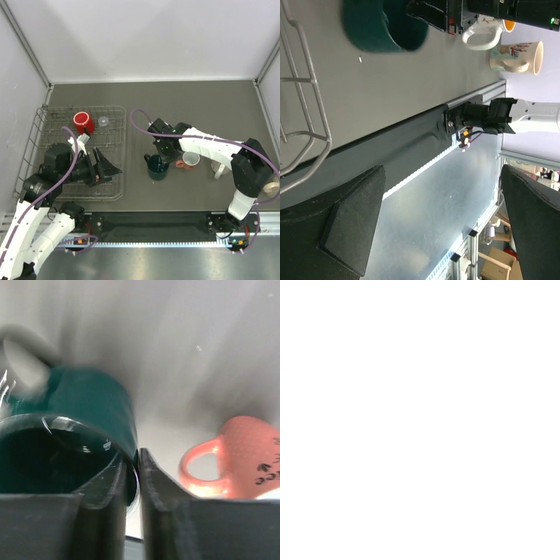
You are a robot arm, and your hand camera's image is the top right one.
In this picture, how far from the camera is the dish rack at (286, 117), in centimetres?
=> 29.0 cm.
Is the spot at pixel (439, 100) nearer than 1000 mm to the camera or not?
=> Yes.
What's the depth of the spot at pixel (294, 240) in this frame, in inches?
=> 2.5 in.
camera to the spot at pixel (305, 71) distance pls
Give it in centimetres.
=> 29.5 cm.
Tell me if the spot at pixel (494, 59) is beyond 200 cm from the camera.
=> No.
